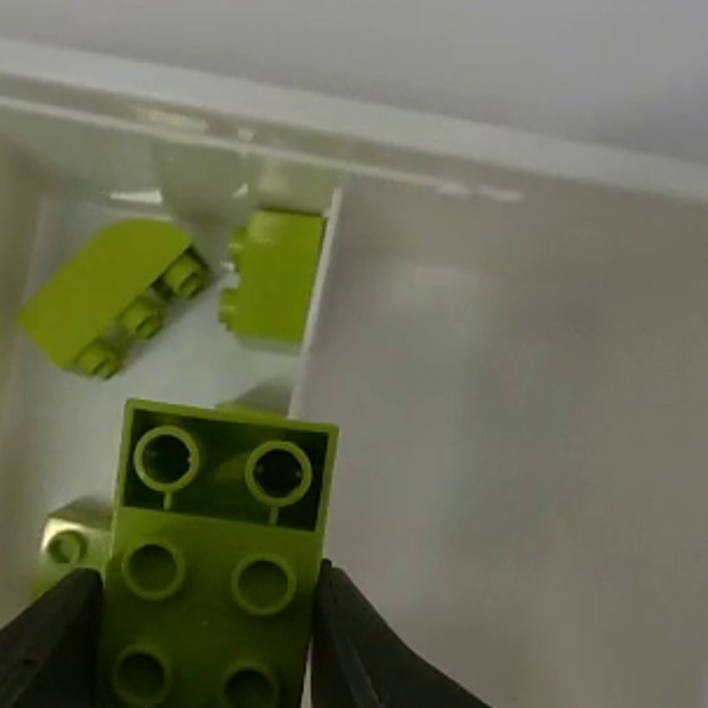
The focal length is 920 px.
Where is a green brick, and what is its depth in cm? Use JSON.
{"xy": [274, 251], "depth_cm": 22.7}
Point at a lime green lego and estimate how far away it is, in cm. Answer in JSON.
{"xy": [108, 297], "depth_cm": 23.3}
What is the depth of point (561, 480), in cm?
26.0
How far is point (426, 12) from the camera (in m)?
0.255
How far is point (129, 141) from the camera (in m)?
0.196
